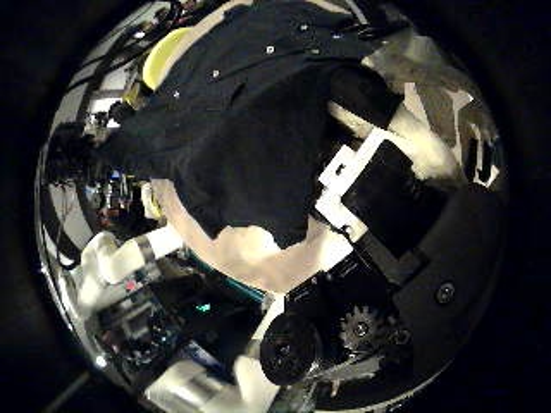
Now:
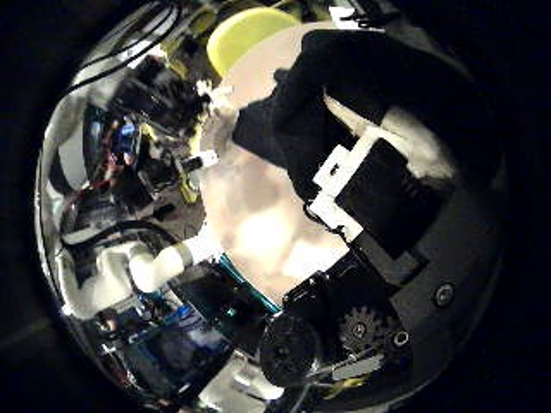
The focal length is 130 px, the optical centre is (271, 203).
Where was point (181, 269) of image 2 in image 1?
[142, 261]
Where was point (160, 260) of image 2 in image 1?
[122, 252]
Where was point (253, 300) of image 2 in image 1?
[234, 292]
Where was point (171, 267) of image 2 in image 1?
[129, 256]
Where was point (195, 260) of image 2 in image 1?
[157, 253]
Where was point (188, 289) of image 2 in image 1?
[159, 288]
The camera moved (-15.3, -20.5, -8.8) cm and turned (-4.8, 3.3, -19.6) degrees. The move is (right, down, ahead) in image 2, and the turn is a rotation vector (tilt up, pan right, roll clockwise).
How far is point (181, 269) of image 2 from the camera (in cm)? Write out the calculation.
Same point in image 1: (142, 261)
Lens distortion: too large to triangulate
Depth ≈ 33.2 cm
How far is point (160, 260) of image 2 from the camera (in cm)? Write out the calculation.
Same point in image 1: (122, 252)
Lens distortion: too large to triangulate
Depth ≈ 28.7 cm
